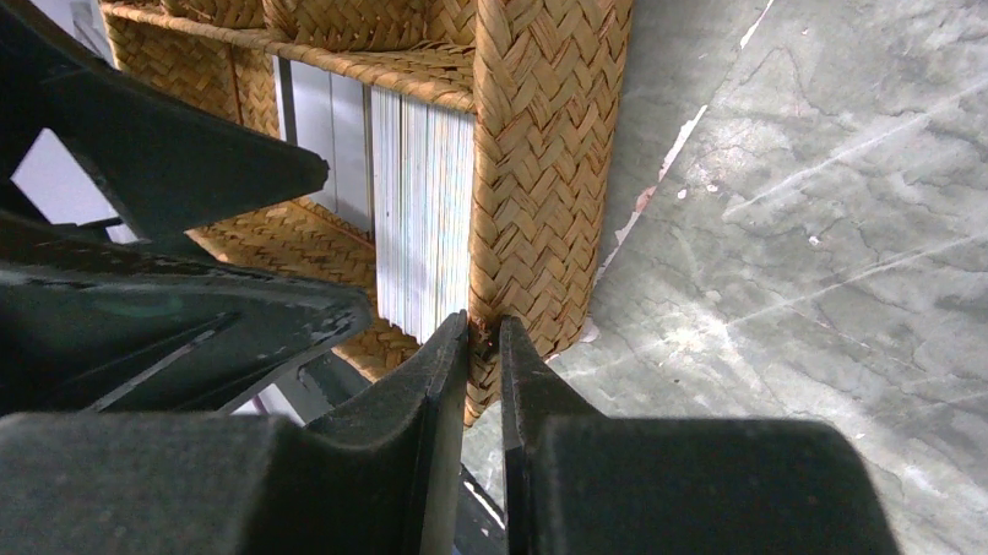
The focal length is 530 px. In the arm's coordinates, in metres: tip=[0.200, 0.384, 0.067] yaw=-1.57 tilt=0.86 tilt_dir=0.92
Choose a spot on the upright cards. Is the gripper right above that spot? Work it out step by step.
Upright cards: at (423, 201)
Going straight down, the gripper lands at: (589, 271)
Offset right in the image ≈ -0.023 m
Offset up in the image ≈ 0.031 m
Image right, in the arm's axes = (cos(yaw), sin(yaw)) = (cos(-1.57), sin(-1.57)) = (0.001, -1.000)
Image up, in the arm's axes = (-sin(yaw), cos(yaw)) = (1.000, 0.001)
Move = offset right * image right + offset up * image up = -0.023 * (0.001, -1.000) + 0.031 * (1.000, 0.001) = (0.031, 0.023) m
Target = tip + move = (0.200, 0.384) + (0.031, 0.023) = (0.231, 0.407) m
Distance to move = sqrt(0.031^2 + 0.023^2) = 0.039 m
Lined up (within 0.02 m)? 0.039 >= 0.02, so no
